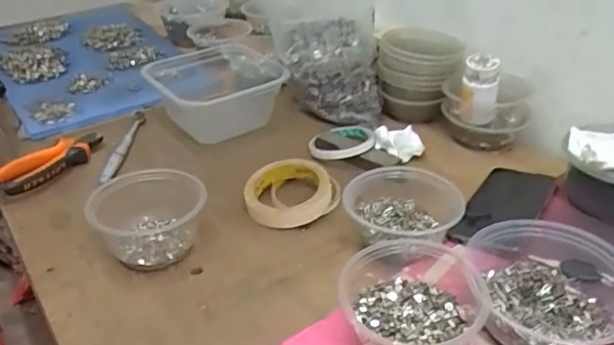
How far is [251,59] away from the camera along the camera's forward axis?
89.3cm

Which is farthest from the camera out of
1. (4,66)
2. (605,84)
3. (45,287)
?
(4,66)

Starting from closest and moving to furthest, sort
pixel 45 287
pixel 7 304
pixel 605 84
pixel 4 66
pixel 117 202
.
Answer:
pixel 45 287, pixel 117 202, pixel 605 84, pixel 4 66, pixel 7 304

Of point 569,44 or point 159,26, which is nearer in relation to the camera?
point 569,44

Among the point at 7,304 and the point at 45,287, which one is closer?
the point at 45,287

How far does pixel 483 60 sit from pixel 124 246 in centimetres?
47.0

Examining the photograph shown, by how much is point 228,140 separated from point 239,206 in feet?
0.536

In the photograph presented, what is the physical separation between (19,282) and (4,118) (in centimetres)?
83.2

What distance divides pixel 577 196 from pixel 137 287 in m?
0.483

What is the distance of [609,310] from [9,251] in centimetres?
151.0

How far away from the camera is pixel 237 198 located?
2.122 feet

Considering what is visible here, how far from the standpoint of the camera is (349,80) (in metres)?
0.758

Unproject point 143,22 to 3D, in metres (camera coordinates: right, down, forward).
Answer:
(-0.343, -0.313, 1.144)

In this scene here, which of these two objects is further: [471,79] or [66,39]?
[66,39]

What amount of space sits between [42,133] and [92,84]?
0.142m

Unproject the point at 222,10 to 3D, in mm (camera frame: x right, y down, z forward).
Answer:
(-163, -316, 1063)

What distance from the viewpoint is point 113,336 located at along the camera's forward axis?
0.482m

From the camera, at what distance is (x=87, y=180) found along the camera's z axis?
2.244ft

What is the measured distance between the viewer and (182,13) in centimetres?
105.2

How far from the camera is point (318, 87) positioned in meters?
0.764

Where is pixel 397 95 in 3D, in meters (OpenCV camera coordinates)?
(0.129, -0.110, 0.775)

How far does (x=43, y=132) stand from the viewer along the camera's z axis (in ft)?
2.507

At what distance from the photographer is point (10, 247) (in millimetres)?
1512
